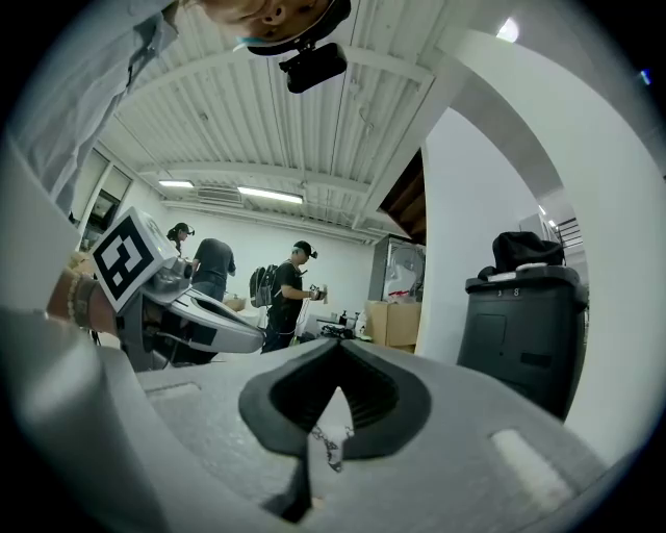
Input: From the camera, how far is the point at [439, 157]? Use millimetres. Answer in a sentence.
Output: From the lens, the point at [439, 157] is about 1134 mm away.
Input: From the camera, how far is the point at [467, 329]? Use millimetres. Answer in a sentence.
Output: From the lens, the point at [467, 329] is about 631 mm away.
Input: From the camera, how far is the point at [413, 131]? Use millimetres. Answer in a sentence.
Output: From the lens, the point at [413, 131] is about 1138 mm away.
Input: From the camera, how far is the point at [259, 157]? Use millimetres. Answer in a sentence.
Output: From the lens, the point at [259, 157] is about 2100 mm away.
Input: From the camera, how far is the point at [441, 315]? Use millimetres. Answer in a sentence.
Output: From the lens, the point at [441, 315] is about 829 mm away.
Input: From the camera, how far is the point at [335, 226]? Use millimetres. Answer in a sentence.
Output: From the lens, the point at [335, 226] is about 3669 mm away.
